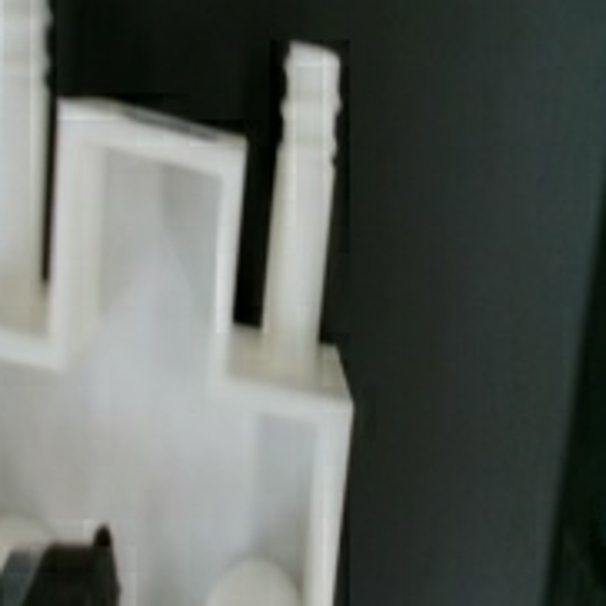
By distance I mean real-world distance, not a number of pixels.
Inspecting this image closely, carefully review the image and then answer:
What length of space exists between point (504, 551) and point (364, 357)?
0.059 metres

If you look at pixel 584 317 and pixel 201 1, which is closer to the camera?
pixel 201 1

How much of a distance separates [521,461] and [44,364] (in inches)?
5.36

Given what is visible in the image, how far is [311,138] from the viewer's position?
0.128 metres

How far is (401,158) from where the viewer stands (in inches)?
5.95

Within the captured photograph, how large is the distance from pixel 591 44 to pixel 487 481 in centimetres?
7.8

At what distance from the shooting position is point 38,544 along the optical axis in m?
0.146

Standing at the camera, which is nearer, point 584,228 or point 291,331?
point 291,331

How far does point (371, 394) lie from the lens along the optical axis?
6.25 inches

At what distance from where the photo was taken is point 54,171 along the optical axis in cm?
14.3

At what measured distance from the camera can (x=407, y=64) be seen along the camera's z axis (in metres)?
0.148

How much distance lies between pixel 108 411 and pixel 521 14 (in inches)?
5.22

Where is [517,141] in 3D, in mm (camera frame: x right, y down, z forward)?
(62, -26, 154)

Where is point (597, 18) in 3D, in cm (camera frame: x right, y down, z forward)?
(8.5, -4.6, 15.2)

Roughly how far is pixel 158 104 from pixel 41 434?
2.41 inches

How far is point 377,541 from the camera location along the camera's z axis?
0.539ft

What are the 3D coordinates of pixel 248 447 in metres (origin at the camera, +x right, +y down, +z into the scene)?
(-0.016, 0.024, 0.153)

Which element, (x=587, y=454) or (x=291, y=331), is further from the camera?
(x=587, y=454)

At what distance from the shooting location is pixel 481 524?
0.167 meters

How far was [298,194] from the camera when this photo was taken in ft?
0.427
